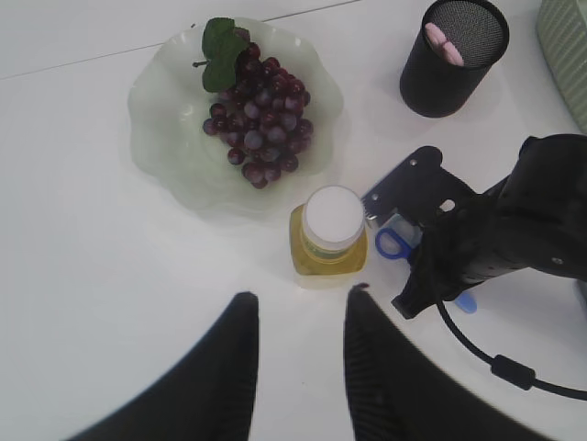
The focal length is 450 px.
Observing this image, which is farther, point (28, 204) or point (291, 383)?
point (28, 204)

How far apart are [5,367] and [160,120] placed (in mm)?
298

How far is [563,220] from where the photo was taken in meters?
0.236

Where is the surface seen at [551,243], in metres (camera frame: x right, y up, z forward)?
(0.139, -0.021, 0.245)

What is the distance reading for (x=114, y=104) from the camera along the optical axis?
1.755 ft

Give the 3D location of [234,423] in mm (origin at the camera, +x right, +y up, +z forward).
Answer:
(-11, -40, 84)

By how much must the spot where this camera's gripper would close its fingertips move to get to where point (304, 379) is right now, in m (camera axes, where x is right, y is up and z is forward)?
(0.008, -0.142, 0.331)

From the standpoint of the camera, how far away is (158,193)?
19.93 inches

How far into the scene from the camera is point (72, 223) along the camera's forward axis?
50.0cm

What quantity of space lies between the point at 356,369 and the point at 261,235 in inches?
15.44

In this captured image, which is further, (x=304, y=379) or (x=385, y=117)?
(x=385, y=117)

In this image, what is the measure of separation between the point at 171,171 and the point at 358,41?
0.272 metres

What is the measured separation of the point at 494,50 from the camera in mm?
433

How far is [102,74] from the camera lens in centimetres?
54.5

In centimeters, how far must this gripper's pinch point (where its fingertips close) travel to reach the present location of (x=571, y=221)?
18.2

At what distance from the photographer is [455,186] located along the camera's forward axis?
0.365 metres

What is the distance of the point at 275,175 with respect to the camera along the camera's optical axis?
457 millimetres

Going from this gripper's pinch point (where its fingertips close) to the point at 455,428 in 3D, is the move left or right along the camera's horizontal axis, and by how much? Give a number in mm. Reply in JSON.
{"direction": "right", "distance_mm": 20}

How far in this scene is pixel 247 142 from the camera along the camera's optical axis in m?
0.440

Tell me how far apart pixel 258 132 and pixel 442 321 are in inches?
10.49

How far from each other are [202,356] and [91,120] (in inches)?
20.17

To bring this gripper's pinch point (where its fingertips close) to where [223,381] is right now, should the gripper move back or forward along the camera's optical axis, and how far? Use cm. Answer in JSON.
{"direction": "back", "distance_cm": 4.3}

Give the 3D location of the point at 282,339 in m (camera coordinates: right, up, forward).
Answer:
(-0.012, -0.137, 0.462)

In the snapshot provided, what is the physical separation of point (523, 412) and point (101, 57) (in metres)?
0.602

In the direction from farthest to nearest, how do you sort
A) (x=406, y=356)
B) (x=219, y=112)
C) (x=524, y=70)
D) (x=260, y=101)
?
(x=524, y=70) > (x=219, y=112) > (x=260, y=101) > (x=406, y=356)

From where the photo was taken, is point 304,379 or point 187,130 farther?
point 187,130

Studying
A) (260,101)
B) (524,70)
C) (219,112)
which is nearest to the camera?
(260,101)
